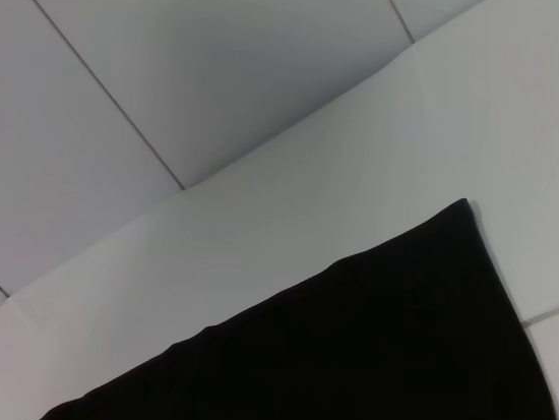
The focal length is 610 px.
Q: How far into the scene is the surface at (199, 125), counting from the camera in cm?
A: 92.1
Q: What is the distance between the surface at (348, 244) and the surface at (199, 125), measured point to point in cm?
A: 47.8
Q: Give the depth of the surface at (272, 144) relative to the camera. I need it in cm.
A: 89.3
